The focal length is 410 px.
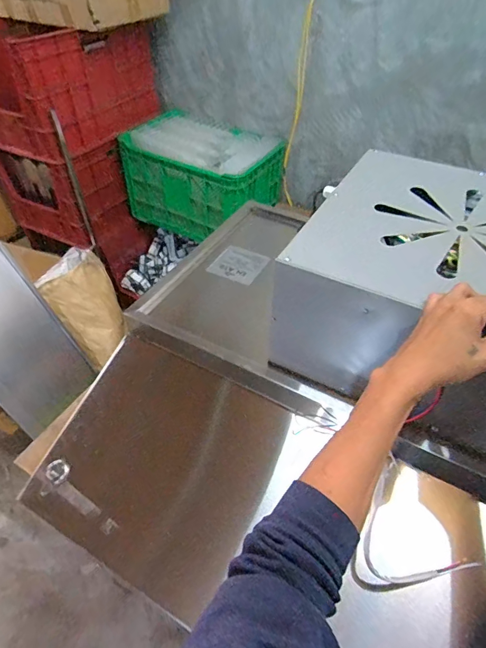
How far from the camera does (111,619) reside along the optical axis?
1.210 meters

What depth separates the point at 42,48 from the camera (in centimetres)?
111.4

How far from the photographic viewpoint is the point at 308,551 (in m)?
0.320

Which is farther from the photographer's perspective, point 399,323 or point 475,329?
point 399,323

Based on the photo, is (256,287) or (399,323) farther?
(256,287)

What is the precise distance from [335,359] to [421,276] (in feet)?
0.606

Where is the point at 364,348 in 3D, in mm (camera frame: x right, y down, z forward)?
(170, 34, 571)

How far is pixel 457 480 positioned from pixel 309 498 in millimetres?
333

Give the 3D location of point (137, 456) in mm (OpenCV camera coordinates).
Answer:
(-182, 228, 698)

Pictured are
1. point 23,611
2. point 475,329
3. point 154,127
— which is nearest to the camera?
point 475,329

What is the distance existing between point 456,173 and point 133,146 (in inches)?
41.29

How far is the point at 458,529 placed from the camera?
0.562 metres

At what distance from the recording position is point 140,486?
676 mm

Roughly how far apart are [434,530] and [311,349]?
0.306m

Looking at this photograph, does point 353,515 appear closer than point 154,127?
Yes

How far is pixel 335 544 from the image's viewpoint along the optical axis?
1.080 feet

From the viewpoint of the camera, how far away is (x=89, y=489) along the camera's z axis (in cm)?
66.1

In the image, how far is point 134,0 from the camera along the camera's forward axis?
3.778 feet

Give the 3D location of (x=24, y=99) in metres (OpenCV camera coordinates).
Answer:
(-0.622, -0.640, 1.158)

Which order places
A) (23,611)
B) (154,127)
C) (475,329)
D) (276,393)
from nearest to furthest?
1. (475,329)
2. (276,393)
3. (23,611)
4. (154,127)

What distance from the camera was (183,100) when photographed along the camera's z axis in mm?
1485

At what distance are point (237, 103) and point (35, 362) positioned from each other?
1148 mm

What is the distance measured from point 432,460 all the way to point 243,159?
1.118 metres
